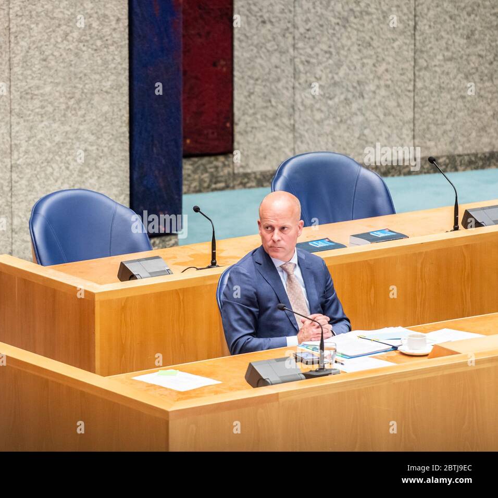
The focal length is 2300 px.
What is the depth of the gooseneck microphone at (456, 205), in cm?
1124.2
